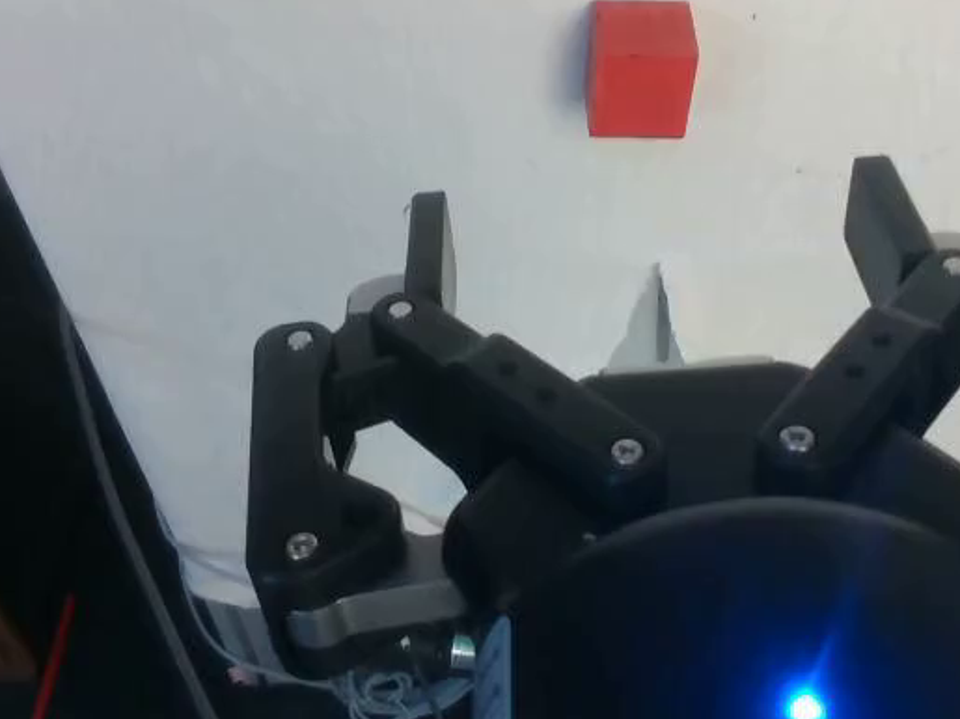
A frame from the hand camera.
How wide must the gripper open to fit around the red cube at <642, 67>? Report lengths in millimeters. around 53 millimeters
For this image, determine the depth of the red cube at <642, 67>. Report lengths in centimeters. around 54.3 centimeters
